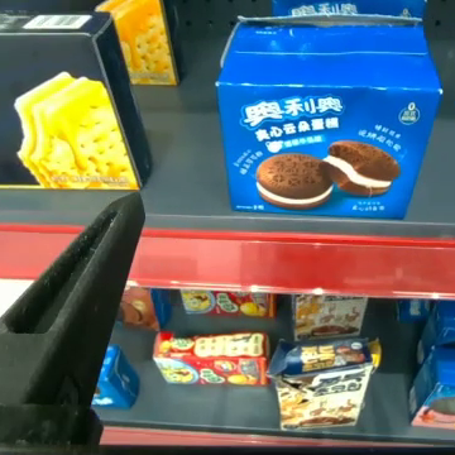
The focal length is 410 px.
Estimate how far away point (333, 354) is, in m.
0.476
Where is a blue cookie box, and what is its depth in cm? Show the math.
Pixel: (118, 381)
Endpoints: (112, 407), (126, 356)
Size in pixels = √((126 − 112)² + (407 − 356)²) = 53 px
Physical size ≈ 7.4 cm
Distance = focal length × physical size / size in pixels = 410 × 7.4 / 53 = 57.2 cm
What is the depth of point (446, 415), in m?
0.523
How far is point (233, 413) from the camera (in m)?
0.580
